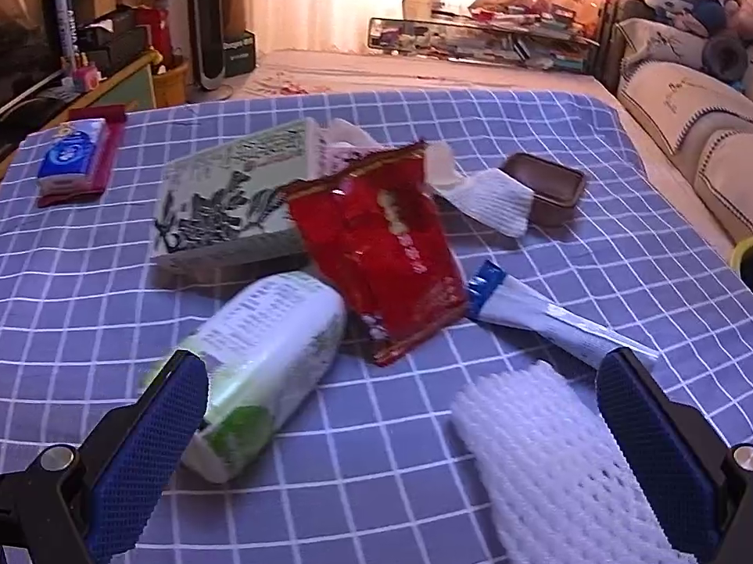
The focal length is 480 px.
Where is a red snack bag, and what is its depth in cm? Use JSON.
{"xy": [377, 248], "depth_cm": 25.3}
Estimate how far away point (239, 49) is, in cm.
244.3
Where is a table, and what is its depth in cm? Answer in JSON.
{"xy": [321, 530], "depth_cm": 18.0}
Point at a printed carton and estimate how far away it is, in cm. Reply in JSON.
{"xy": [228, 195], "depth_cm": 27.6}
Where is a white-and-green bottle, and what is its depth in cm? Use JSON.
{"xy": [260, 358], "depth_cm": 19.4}
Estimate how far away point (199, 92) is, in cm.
227.1
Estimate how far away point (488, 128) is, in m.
0.482
